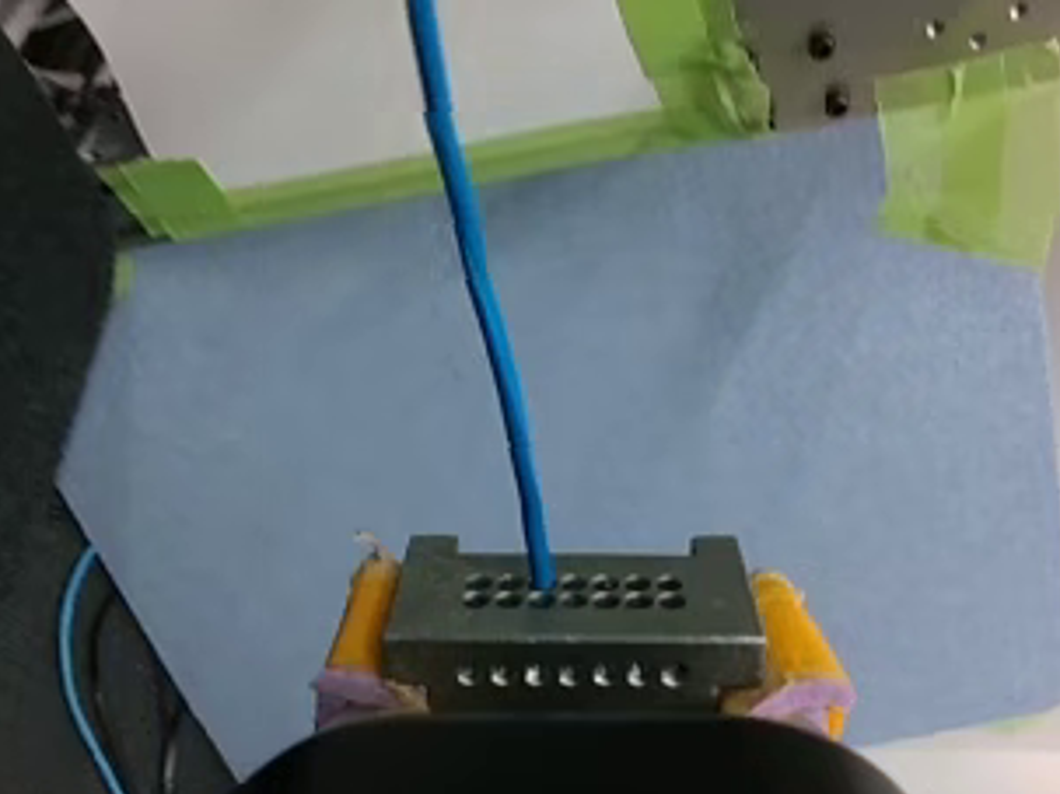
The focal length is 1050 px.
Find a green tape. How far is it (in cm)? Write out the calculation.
Location: (970, 113)
Edges: (970, 64), (970, 250)
Apparent size = 250 - 64 = 186 px
True size ≈ 7.4 cm
Distance from the camera = focal length · true size / apparent size = 1050 · 7.4 / 186 = 41.8 cm
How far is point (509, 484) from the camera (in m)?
0.706
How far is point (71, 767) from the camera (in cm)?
72.5
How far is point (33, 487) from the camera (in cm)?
54.1
